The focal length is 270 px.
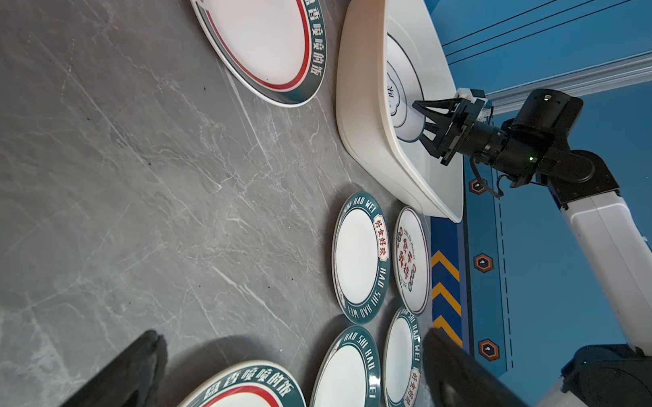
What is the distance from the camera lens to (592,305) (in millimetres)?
667

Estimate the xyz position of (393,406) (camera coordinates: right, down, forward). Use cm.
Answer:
(11.0, 32.5, 49.9)

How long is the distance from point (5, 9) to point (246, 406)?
31.5cm

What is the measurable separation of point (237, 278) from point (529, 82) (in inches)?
33.94

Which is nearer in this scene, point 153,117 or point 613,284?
point 153,117

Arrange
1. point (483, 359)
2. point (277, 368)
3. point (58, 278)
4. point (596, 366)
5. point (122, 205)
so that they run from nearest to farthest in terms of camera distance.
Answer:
point (58, 278)
point (122, 205)
point (277, 368)
point (596, 366)
point (483, 359)

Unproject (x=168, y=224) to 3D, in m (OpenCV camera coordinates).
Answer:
(-0.123, 0.015, 0.197)

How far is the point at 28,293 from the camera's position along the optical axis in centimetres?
13.2

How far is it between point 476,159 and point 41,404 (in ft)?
1.85

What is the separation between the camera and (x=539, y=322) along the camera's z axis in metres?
0.70

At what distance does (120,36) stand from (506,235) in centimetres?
86.6

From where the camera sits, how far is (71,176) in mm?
148

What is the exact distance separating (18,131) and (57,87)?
3.3 cm

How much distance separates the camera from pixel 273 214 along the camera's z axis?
11.44 inches

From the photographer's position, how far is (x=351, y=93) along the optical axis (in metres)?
0.37

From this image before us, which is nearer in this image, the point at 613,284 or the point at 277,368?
the point at 277,368

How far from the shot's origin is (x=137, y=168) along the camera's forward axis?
0.590ft

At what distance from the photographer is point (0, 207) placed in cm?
12.3

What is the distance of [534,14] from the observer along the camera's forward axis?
0.56m

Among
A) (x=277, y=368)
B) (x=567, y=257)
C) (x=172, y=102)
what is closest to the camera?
(x=172, y=102)

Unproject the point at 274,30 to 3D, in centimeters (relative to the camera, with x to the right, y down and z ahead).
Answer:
(-6.2, -18.9, 30.2)

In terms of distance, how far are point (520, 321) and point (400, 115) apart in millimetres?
559
